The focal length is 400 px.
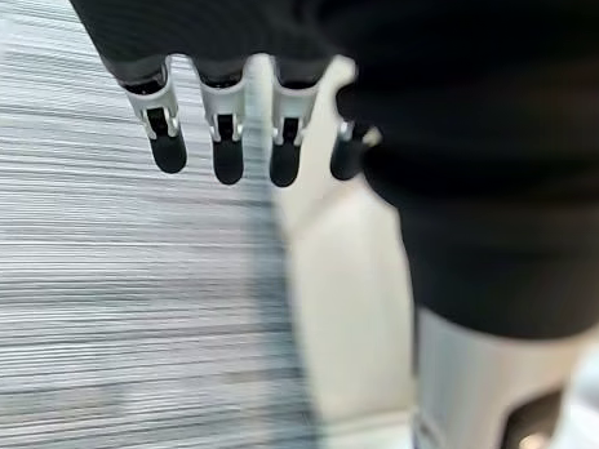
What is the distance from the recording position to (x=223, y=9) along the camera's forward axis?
0.268 ft

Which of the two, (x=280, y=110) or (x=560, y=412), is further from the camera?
(x=280, y=110)

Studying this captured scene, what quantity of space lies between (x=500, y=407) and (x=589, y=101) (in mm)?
54

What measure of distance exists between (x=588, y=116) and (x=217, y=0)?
0.214 feet

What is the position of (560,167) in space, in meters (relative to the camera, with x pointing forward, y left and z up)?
(0.052, -0.033, 0.007)

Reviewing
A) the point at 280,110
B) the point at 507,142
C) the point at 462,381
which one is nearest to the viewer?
the point at 507,142

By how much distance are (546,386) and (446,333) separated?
2.0cm

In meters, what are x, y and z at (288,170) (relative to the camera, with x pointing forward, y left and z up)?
(0.200, 0.005, 0.026)

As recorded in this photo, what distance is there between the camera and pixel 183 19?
8.7 cm

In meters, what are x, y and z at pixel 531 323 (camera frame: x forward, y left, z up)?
(0.062, -0.035, -0.015)

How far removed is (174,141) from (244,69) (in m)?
0.050

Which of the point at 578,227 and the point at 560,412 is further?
the point at 560,412

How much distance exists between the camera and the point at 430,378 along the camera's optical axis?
0.256 ft

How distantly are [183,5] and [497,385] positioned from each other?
0.305ft

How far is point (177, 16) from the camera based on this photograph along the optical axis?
8.6cm

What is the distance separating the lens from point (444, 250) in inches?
2.49

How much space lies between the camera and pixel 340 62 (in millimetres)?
392

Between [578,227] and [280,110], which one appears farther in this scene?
[280,110]

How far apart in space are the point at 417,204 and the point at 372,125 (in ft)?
0.050

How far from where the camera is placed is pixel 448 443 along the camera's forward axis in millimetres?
83

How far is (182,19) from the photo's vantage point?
0.087 meters

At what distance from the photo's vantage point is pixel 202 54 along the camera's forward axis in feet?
0.333

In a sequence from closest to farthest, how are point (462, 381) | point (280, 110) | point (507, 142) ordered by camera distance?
point (507, 142), point (462, 381), point (280, 110)
